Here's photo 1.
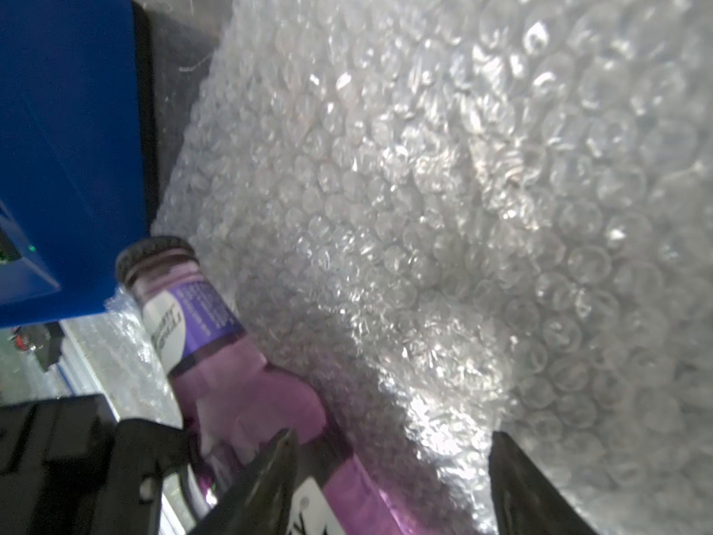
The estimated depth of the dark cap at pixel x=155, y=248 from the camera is 12.0 centimeters.
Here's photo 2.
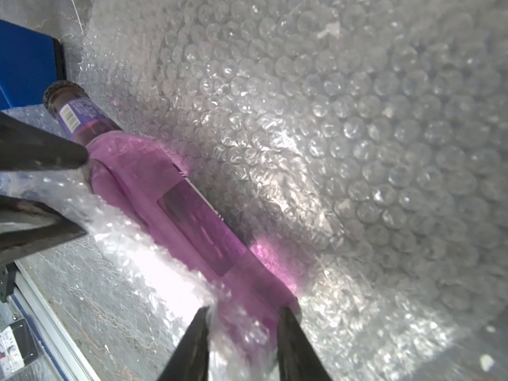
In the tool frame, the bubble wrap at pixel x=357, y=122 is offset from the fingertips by 5.2 centimeters to the right, 6.4 centimeters up and 5.0 centimeters forward.
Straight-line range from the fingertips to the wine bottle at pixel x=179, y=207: 6.7 centimeters.
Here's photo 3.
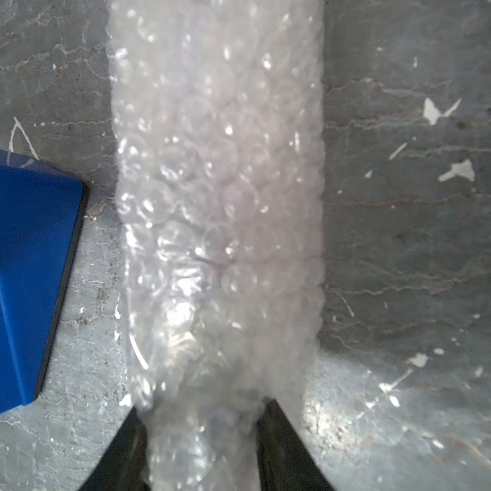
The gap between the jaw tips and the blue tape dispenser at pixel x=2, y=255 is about 12.0 centimeters.
